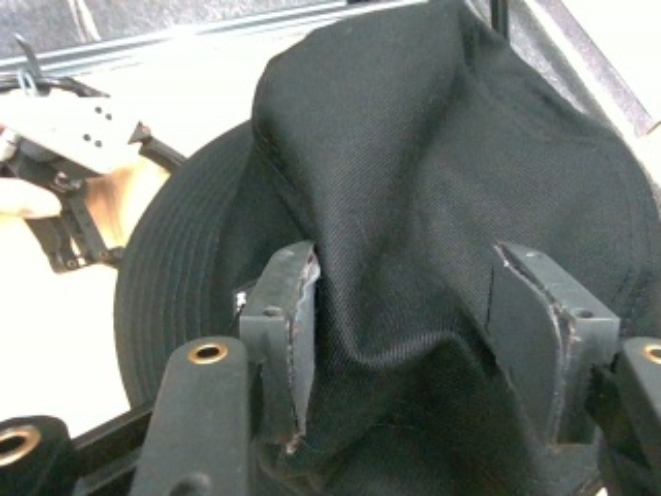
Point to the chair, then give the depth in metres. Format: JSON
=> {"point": null, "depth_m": null}
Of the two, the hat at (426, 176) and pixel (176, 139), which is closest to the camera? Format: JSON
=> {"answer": "hat at (426, 176)"}
